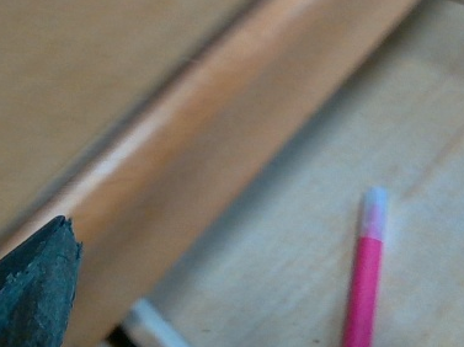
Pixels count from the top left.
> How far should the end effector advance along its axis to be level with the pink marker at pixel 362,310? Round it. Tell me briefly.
5 inches.
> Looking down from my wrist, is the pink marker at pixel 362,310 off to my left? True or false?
false
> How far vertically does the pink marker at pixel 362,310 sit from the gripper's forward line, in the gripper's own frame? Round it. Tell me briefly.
Approximately 6 inches down.
